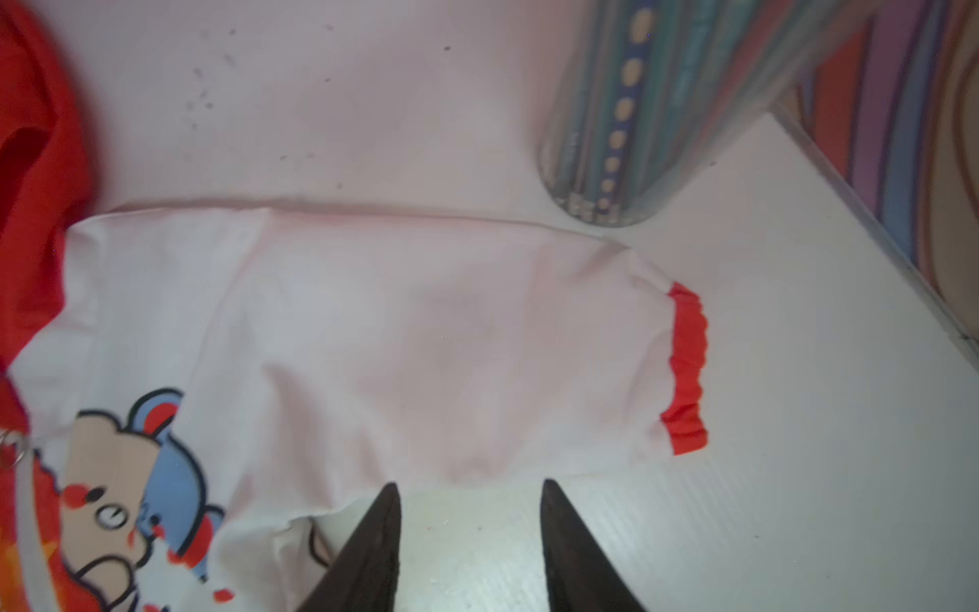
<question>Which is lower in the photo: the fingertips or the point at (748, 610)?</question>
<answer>The point at (748, 610).</answer>
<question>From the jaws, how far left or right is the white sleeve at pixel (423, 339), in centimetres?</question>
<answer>3.2 cm left.</answer>
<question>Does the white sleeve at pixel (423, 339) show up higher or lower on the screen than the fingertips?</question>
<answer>Higher.</answer>
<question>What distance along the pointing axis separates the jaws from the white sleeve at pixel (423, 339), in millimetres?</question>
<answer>107 mm.</answer>
